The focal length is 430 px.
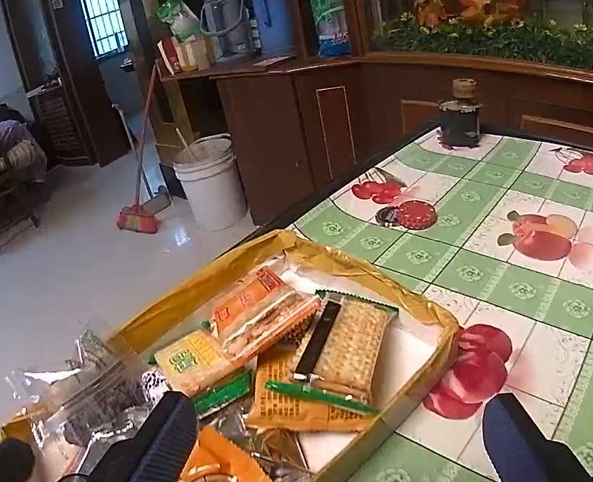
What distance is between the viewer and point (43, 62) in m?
3.829

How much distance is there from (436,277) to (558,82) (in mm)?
990

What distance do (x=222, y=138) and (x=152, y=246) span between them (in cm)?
63.1

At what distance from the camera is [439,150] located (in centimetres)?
56.8

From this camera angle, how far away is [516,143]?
0.552 meters

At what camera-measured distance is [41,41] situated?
3.669 m

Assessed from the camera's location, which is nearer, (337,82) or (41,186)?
(337,82)

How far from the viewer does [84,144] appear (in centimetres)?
349.0

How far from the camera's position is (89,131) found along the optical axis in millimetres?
3362

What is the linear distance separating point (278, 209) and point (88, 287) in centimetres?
98.9

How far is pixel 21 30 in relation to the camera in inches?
139.31

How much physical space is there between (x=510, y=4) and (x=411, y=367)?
1181 mm

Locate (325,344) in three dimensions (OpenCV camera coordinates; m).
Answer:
(0.017, 0.061, 0.250)

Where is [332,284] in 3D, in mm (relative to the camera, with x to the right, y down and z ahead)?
(29, 35, 350)

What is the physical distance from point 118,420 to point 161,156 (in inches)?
92.74

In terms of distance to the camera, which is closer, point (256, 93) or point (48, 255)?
point (256, 93)

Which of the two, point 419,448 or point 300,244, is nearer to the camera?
point 419,448

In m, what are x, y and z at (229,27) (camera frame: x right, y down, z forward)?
(-0.274, -0.828, 1.523)

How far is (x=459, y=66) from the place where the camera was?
115.3 cm

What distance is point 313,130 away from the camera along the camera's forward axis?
1.526m

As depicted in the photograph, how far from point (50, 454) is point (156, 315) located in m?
0.143

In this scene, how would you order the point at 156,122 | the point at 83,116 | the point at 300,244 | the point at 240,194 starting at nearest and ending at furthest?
the point at 300,244 < the point at 240,194 < the point at 156,122 < the point at 83,116

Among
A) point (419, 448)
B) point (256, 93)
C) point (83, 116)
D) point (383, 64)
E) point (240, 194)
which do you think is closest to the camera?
point (419, 448)
